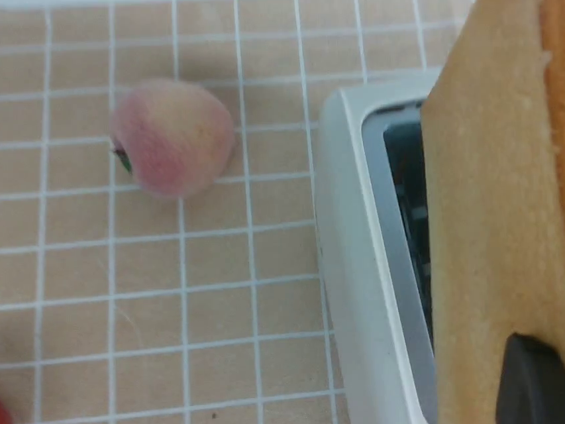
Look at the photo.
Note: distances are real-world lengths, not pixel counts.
If I drew a straight line from the point at (277, 168) to the point at (140, 108), how long would it be?
10.2 centimeters
depth of the point at (367, 20)
46.5 centimeters
Give the depth of the point at (277, 168) relative to the camera.
41.9 centimeters
How far do you reckon the point at (49, 351) is from the point at (209, 413)?
10.5 centimeters
